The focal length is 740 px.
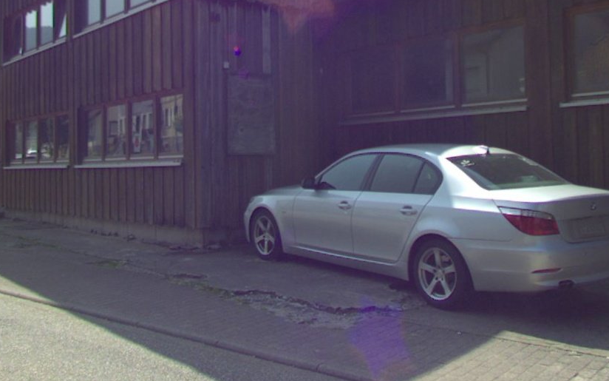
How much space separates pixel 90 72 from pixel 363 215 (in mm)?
7287

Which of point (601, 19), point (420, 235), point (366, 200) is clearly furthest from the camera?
point (601, 19)

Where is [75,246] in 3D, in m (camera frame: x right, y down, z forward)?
(-3.70, 0.88, 11.74)

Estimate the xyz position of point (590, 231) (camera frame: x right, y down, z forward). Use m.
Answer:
(2.46, 0.33, 6.63)

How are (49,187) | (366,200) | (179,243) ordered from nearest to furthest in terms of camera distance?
(366,200), (179,243), (49,187)

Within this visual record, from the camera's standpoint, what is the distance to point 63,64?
1391cm

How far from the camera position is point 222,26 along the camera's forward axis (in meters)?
10.4

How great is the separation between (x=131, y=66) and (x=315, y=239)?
5051 mm

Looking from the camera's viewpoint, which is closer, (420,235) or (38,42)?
(420,235)

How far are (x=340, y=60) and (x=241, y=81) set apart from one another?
188 centimetres

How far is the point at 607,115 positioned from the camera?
840cm

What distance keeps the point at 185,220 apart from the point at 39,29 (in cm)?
952

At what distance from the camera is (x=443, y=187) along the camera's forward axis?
23.1ft

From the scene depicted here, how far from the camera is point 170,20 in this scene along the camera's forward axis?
10.7 m

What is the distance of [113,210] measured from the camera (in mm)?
12403

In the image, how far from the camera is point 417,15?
1038 cm

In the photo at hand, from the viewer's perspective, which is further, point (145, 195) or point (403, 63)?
point (403, 63)

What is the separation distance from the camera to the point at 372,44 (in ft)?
36.2

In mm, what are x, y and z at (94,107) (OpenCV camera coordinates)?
(-3816, -1460, 13118)

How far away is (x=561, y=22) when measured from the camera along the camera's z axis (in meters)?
8.72

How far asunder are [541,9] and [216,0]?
432 cm

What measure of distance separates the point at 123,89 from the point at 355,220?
5744 mm

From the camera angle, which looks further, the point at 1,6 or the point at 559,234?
the point at 1,6
